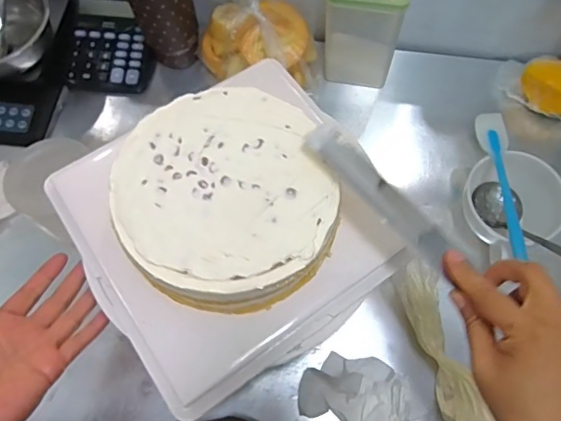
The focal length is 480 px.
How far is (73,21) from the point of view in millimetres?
728

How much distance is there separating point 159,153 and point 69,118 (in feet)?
1.175

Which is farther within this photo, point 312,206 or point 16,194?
point 16,194

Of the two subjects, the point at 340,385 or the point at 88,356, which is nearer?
the point at 340,385

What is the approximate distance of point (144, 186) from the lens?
0.404 meters

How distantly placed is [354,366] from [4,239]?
1.537 feet

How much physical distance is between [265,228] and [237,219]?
24 millimetres

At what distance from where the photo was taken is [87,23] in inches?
28.99

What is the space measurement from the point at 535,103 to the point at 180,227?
0.550 meters

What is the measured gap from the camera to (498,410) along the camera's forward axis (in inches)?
11.70

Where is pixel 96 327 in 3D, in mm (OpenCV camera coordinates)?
(-167, 107, 448)

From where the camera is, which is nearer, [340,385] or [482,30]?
[340,385]

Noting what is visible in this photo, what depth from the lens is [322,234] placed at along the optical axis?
38.5cm

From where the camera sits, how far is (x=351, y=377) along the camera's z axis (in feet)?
1.653

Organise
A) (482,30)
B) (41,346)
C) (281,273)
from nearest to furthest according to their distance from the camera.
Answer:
(281,273) < (41,346) < (482,30)

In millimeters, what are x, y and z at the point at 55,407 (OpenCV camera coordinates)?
(-247, 218, 545)

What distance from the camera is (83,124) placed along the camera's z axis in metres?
0.703

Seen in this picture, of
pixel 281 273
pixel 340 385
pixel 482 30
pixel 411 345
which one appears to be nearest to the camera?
pixel 281 273

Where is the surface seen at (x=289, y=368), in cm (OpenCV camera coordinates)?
(1.1, 18.2, 55.1)

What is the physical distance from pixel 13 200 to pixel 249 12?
1.218ft

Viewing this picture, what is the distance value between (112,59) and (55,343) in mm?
434

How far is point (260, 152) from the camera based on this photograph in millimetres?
413

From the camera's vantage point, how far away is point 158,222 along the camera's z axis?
1.285 ft
